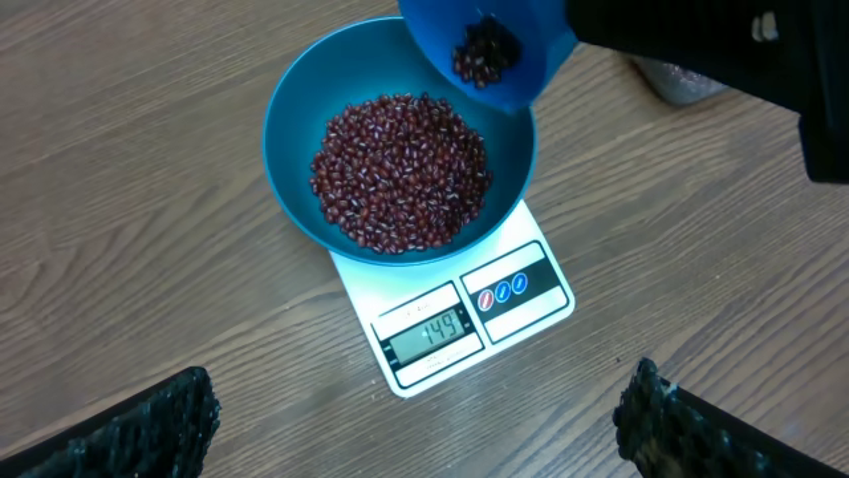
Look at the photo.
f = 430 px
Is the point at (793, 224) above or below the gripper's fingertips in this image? above
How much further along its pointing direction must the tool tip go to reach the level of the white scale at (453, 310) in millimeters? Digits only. 194
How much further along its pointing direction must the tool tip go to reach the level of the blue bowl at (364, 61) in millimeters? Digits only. 262
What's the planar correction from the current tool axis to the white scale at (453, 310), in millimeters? right: 20 / down: 115
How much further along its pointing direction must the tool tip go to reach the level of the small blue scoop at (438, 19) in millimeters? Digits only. 164
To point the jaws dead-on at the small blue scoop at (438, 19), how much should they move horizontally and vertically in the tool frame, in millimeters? right: 6 / up: 77
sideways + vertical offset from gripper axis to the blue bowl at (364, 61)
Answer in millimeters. left: 44 / up: 51
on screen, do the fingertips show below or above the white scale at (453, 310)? below
